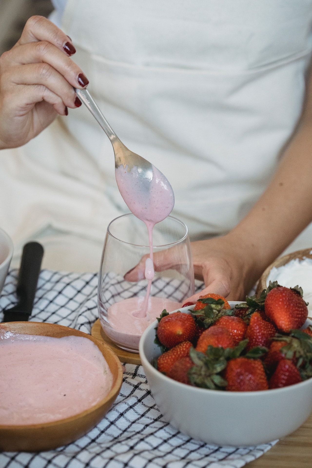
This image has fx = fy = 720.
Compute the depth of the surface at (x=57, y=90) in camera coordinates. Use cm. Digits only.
65.8
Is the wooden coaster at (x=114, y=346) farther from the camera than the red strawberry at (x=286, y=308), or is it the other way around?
wooden coaster
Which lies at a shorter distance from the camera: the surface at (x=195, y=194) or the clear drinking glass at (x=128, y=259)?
clear drinking glass at (x=128, y=259)
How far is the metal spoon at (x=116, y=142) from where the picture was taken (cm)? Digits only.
62.1
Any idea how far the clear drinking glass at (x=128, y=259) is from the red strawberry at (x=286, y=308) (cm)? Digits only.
15.7
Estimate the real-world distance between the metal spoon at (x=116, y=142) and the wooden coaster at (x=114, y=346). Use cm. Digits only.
17.6
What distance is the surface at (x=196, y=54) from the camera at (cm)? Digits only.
77.0
